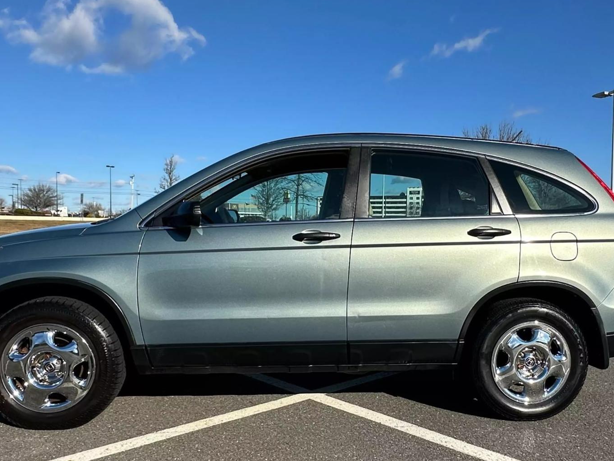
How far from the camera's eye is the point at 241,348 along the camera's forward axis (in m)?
3.24

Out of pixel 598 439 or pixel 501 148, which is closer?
pixel 598 439

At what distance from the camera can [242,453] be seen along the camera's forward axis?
290cm

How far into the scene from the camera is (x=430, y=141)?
11.6 feet

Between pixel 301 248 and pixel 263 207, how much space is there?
428mm

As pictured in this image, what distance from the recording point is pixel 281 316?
10.6ft

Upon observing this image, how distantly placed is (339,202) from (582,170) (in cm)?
168

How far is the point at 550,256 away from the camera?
3227 mm

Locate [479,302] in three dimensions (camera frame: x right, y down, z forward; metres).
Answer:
(1.10, 0.46, 3.24)

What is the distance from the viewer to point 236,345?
324cm

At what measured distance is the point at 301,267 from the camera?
3.23m

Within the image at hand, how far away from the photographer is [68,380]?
325 centimetres

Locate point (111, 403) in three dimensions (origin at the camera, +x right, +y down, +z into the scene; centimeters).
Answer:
(-131, 116, 354)

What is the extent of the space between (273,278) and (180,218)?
68 cm

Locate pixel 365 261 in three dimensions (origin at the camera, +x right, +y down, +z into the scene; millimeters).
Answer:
(366, 198, 3223)

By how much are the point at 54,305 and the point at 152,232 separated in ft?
2.39

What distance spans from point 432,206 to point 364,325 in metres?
0.90

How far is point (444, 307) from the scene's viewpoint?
323 centimetres

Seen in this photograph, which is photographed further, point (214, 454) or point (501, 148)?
point (501, 148)

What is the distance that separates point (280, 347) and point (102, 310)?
3.79ft
